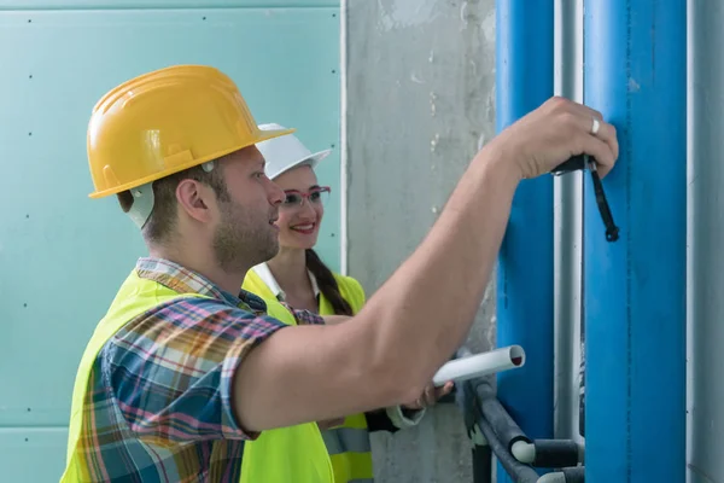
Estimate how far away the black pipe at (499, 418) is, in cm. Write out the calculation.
Opposite edges: (476, 379), (520, 440)
Actual span: about 13.1 cm
Span in the image = sqrt((520 - 476)^2 + (440 - 379)^2) = 75 px
Focal length: about 720 px
Depth = focal length * actual span / span in the image = 720 * 13.1 / 75 = 125.8 cm
